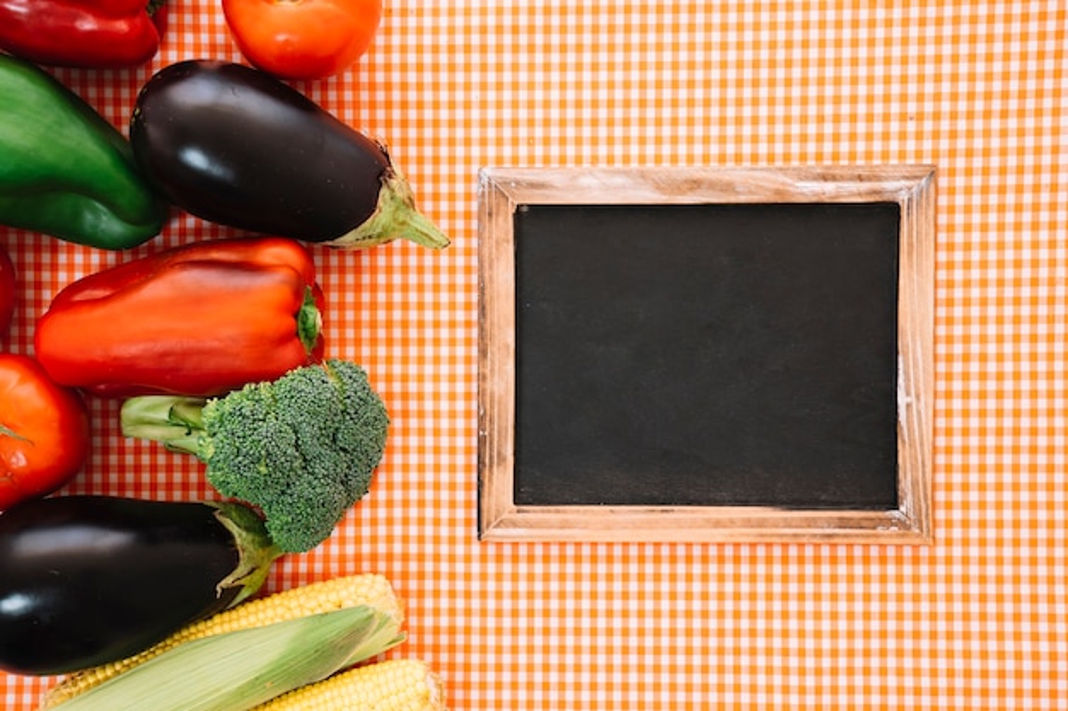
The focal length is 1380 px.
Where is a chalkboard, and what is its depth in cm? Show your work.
Position in the image: (705, 355)
Edge pixels: (480, 358), (930, 348)
Apparent size = √((930 - 480)² + (358 - 348)²) = 450 px
True size ≈ 25.2 cm
Distance = focal length × true size / apparent size = 1380 × 25.2 / 450 = 77.3 cm
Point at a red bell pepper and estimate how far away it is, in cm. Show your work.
Position in the image: (188, 319)
Edge pixels: (34, 346), (321, 295)
Apparent size = √((321 - 34)² + (346 - 295)²) = 291 px
True size ≈ 15.0 cm
Distance = focal length × true size / apparent size = 1380 × 15.0 / 291 = 71.1 cm
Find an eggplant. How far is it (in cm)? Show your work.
Position in the image: (270, 159)
Edge pixels: (137, 104), (447, 237)
Apparent size = √((447 - 137)² + (237 - 104)²) = 337 px
True size ≈ 17.2 cm
Distance = focal length × true size / apparent size = 1380 × 17.2 / 337 = 70.4 cm
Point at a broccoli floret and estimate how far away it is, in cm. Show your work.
Position in the image: (278, 445)
Edge pixels: (121, 421), (381, 459)
Apparent size = √((381 - 121)² + (459 - 421)²) = 263 px
True size ≈ 13.4 cm
Distance = focal length × true size / apparent size = 1380 × 13.4 / 263 = 70.3 cm
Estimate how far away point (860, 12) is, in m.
0.769
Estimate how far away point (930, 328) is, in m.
0.769
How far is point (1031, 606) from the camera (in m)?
0.783
